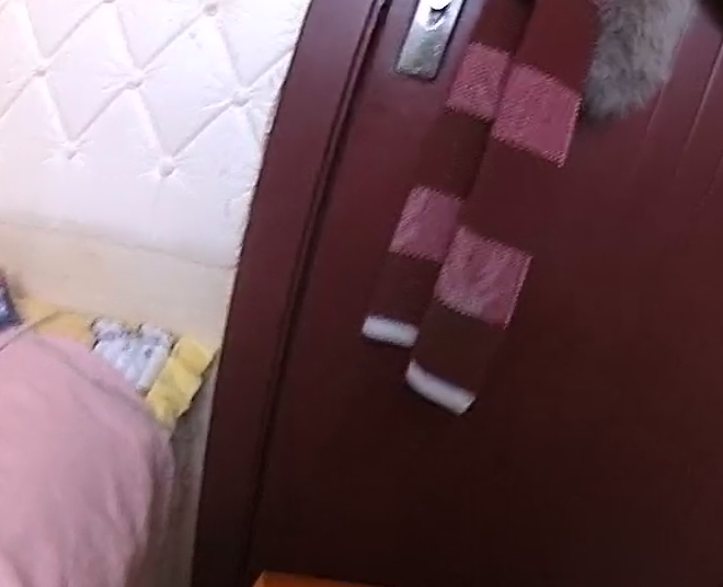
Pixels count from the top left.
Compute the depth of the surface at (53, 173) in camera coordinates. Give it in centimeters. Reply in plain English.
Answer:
The camera sees the surface at (53, 173) at a depth of 66.2cm.
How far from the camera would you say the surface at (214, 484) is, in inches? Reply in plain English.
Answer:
Seen from the camera, the surface at (214, 484) lies at a depth of 29.6in.
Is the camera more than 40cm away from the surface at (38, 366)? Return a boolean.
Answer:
True
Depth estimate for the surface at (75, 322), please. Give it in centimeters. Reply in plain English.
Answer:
Measured from the camera, the surface at (75, 322) is 62.5cm away.
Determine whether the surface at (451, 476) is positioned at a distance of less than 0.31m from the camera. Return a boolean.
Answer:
False
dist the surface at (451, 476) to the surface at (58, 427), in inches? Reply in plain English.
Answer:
The distance separating the surface at (451, 476) and the surface at (58, 427) is roughly 17.9in.
